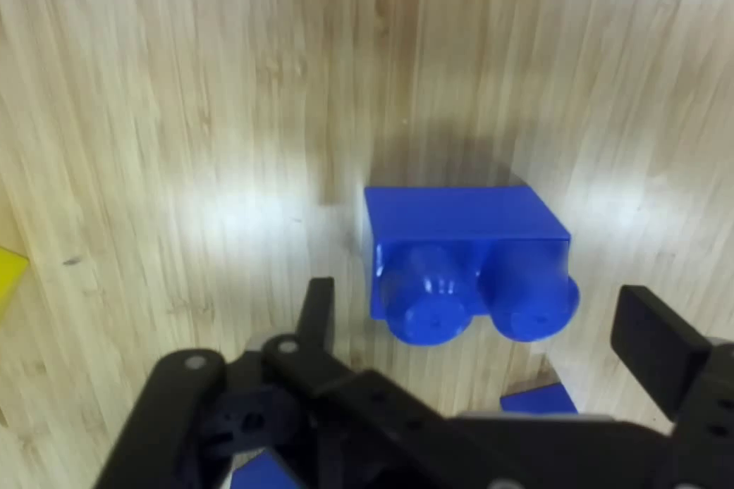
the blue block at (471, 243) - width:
0.059 meters.
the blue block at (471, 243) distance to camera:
0.150 meters.
